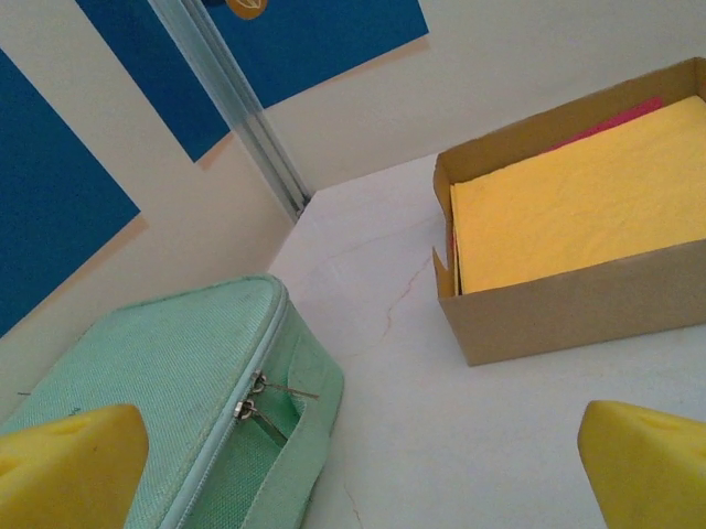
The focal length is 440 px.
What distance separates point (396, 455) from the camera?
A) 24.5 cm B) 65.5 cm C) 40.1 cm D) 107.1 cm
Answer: A)
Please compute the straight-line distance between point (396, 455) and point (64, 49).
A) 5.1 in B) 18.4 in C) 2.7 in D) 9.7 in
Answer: B)
